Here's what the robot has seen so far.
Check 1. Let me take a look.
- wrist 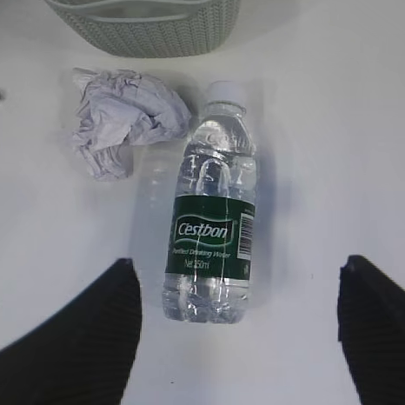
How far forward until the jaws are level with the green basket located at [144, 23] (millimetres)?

Approx. 225 mm

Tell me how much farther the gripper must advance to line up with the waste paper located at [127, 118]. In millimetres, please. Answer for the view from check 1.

Approx. 210 mm

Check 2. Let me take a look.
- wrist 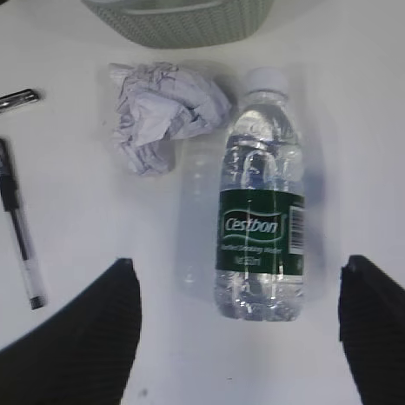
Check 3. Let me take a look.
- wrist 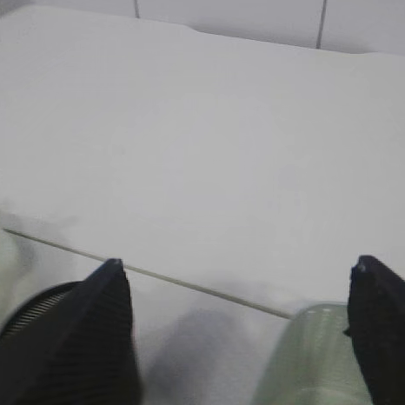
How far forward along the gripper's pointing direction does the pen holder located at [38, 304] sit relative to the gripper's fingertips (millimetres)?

Approx. 135 mm

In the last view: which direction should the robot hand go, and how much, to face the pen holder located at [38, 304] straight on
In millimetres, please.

Left: 132 mm, down: 125 mm

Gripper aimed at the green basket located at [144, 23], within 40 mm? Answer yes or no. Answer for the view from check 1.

No

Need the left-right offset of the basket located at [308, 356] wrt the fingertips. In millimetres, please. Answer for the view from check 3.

Right: 59 mm

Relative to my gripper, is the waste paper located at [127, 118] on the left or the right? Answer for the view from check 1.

Left

